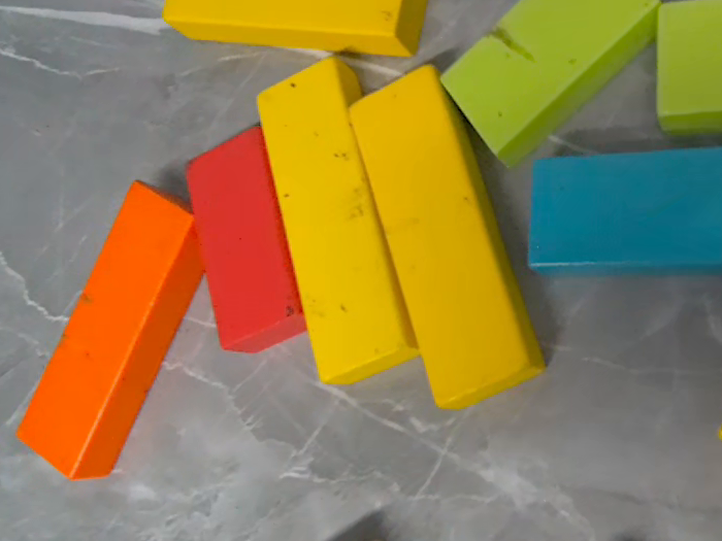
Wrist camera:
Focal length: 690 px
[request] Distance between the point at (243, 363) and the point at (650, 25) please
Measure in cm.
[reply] ~16.0 cm
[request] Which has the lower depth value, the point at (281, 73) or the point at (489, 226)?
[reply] It's the point at (489, 226).
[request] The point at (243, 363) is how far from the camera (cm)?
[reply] About 24.4 cm from the camera.
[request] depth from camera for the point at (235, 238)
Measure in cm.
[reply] The camera is 23.7 cm from the point at (235, 238).
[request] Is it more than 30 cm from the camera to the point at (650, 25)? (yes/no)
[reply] No
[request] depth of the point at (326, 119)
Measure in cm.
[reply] About 22.9 cm.
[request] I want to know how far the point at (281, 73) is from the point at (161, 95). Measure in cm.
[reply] It comes to 5.0 cm.
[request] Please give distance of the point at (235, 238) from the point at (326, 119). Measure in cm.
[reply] About 4.5 cm.
